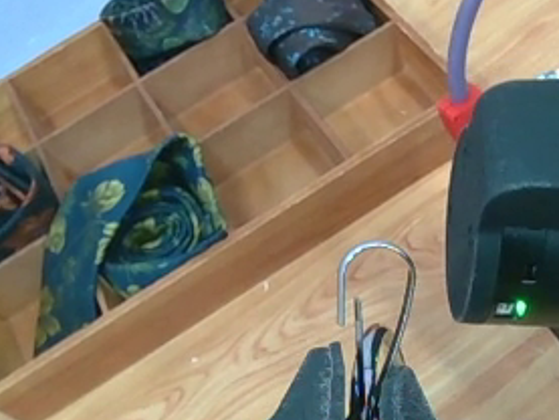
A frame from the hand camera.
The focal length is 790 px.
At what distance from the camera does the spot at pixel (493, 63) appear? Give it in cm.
around 55.5 cm
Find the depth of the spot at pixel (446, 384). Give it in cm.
around 43.0 cm
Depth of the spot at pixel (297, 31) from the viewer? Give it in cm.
around 51.6 cm
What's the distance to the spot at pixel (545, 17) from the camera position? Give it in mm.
around 564 mm
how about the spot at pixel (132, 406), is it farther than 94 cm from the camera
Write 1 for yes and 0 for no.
0
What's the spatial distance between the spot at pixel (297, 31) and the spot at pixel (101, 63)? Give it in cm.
around 20.7 cm
